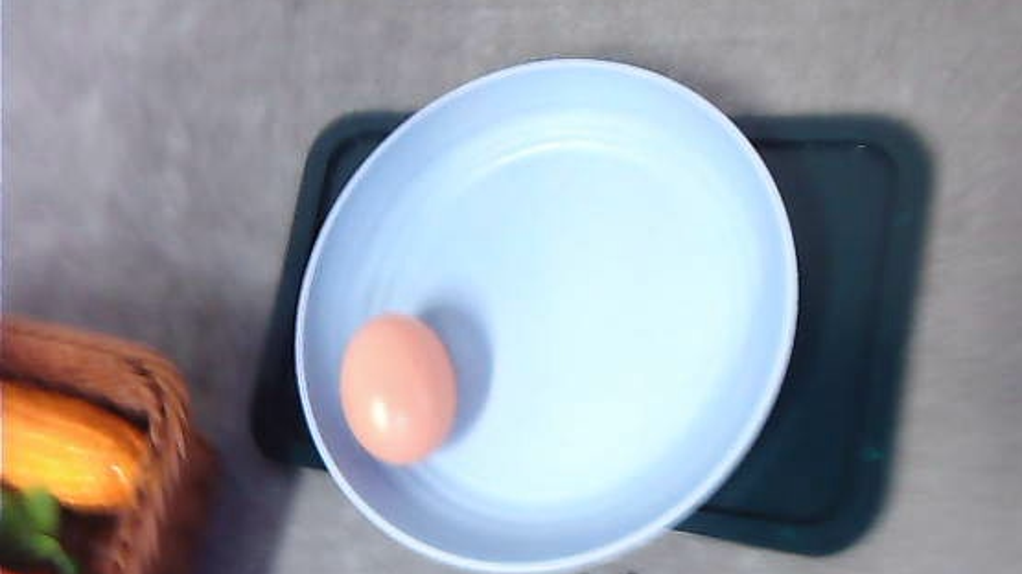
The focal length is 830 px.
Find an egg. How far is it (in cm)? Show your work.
Position in the image: (398, 392)
Edge pixels: (397, 315), (397, 462)
Apparent size = 462 − 315 = 147 px
Real size ≈ 5.6 cm
Distance = focal length × real size ÷ apparent size = 830 × 5.6 ÷ 147 = 31.6 cm
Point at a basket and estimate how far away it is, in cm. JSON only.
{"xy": [137, 554], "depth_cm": 30.7}
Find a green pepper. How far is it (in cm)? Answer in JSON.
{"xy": [30, 514], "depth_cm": 34.4}
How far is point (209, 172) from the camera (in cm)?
40.7
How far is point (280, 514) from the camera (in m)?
0.363
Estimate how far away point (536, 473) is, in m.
0.324
